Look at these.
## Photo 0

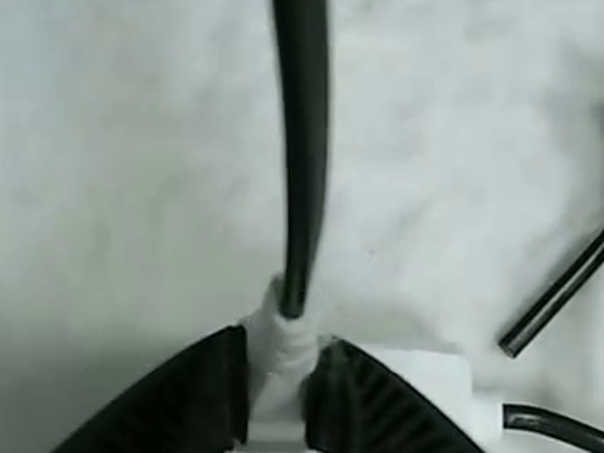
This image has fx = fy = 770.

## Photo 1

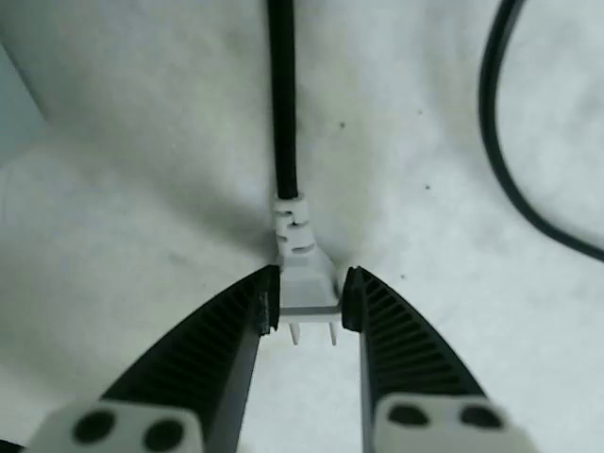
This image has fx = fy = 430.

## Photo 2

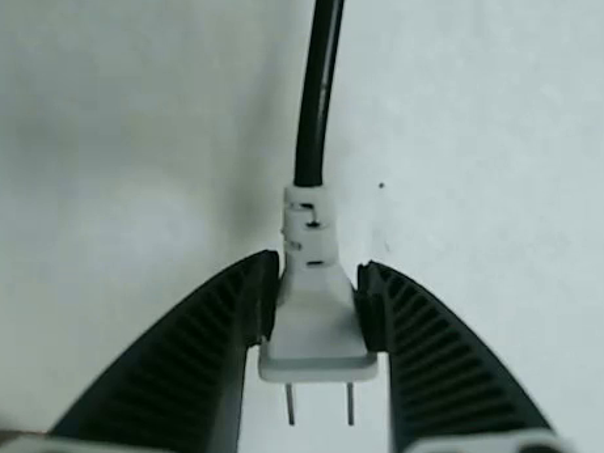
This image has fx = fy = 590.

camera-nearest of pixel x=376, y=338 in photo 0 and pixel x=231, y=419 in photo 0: pixel x=231, y=419 in photo 0
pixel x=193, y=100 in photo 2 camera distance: 13.2 cm
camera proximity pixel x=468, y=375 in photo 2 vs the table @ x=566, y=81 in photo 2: pixel x=468, y=375 in photo 2
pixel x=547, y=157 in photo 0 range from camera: 16.8 cm
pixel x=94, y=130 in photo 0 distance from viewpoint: 16.0 cm
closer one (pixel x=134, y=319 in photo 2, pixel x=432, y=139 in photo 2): pixel x=432, y=139 in photo 2
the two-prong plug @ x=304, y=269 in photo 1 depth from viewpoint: 12.0 cm
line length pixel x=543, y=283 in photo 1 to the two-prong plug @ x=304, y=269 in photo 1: 6.8 cm
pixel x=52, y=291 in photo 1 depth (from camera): 14.4 cm
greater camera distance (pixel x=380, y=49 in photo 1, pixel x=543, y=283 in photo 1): pixel x=543, y=283 in photo 1
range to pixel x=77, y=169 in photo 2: 14.2 cm
